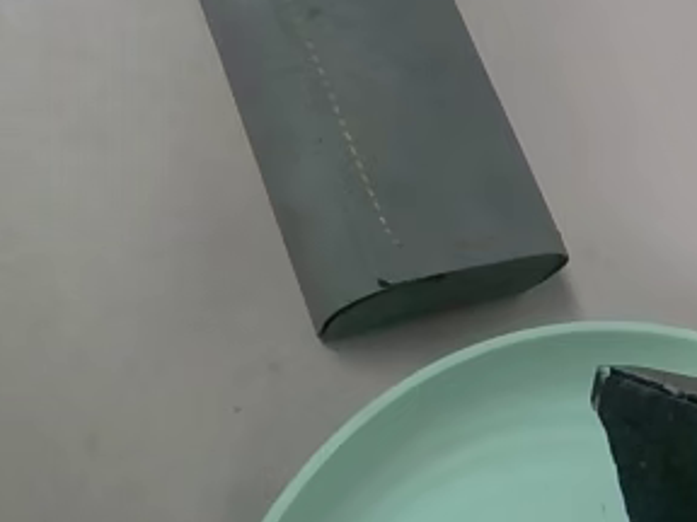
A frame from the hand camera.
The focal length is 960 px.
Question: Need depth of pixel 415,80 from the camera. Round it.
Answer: 21 cm

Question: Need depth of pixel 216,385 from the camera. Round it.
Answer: 19 cm

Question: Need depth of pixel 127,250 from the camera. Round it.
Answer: 20 cm

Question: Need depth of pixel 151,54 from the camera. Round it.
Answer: 22 cm

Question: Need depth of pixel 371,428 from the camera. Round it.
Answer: 17 cm

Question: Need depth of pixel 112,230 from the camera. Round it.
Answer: 20 cm

